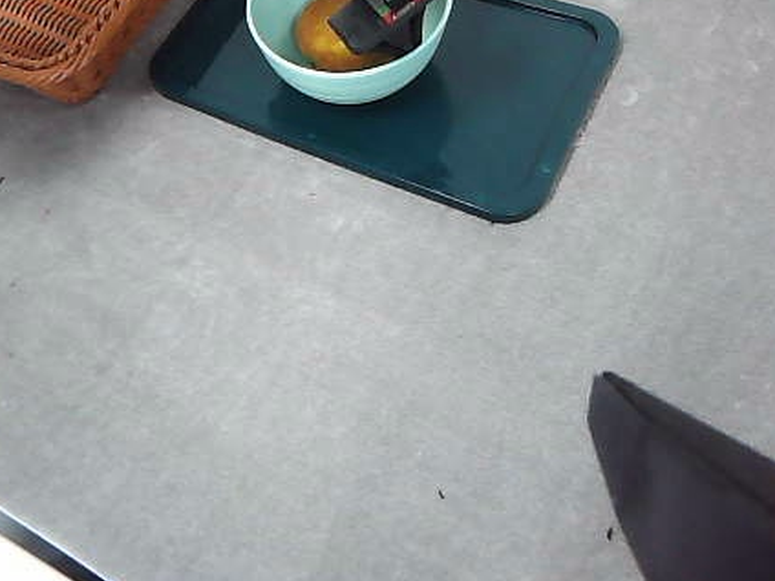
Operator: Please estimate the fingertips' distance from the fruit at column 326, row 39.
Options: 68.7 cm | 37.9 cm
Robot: 37.9 cm
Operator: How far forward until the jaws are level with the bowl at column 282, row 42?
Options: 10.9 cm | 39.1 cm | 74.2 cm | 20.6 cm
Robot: 39.1 cm
